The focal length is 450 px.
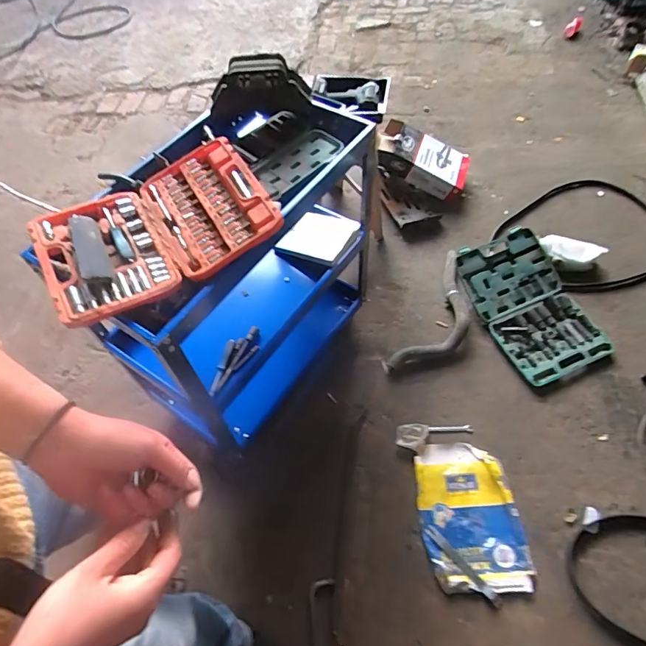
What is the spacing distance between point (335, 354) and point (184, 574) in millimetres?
727

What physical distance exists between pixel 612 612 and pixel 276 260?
116.5 cm

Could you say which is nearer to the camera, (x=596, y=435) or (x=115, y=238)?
(x=115, y=238)

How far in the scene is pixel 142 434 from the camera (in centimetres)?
38.4

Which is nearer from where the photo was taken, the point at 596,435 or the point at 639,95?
the point at 596,435

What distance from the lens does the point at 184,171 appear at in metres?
0.835

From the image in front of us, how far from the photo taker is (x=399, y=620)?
1.029 metres

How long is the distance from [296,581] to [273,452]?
0.333 metres

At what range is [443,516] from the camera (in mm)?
1160

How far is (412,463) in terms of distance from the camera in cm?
123.6

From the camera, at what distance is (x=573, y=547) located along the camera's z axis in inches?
43.40

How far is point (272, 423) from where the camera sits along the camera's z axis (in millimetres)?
1333

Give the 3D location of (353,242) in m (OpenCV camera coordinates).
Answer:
(0.083, -0.218, 1.208)

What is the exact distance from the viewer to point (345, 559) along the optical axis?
3.711 ft

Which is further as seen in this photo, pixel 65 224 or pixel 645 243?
pixel 645 243

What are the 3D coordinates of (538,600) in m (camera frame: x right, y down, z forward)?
(0.502, 0.647, 1.045)

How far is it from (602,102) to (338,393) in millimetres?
1965

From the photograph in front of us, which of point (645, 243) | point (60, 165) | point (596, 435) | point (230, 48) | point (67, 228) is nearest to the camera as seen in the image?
point (67, 228)

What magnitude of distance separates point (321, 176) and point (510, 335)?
0.858 metres

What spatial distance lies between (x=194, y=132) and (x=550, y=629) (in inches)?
54.00

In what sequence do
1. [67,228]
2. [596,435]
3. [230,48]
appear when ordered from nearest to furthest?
[67,228] → [596,435] → [230,48]

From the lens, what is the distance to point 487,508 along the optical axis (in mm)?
1157

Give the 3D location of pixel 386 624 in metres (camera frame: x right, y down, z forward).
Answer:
(0.146, 0.693, 1.029)
